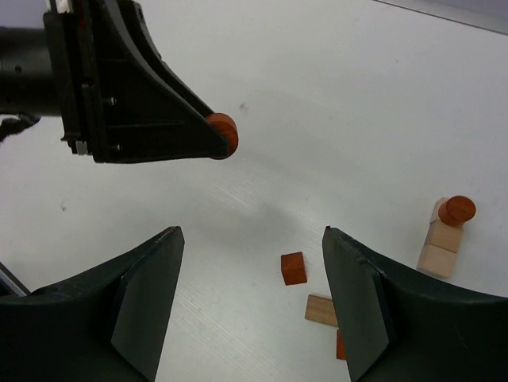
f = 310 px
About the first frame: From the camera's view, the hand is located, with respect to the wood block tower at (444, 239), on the left.
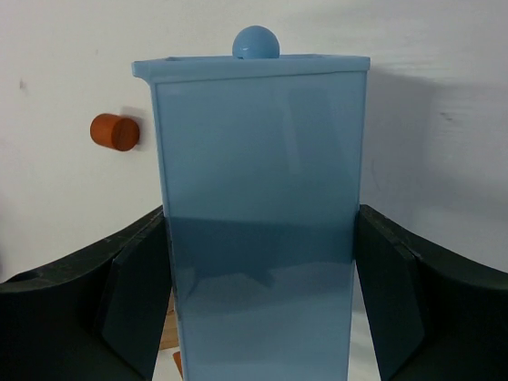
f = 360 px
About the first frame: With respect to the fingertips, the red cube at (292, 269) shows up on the right side of the frame.
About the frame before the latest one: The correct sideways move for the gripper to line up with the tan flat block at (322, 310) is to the right.
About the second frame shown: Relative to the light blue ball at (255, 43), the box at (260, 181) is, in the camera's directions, 0.1 inches right, 1.8 inches down and 0.1 inches back.
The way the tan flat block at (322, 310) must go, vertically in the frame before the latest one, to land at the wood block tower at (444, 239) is up.
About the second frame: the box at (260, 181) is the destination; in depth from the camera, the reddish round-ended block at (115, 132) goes closer
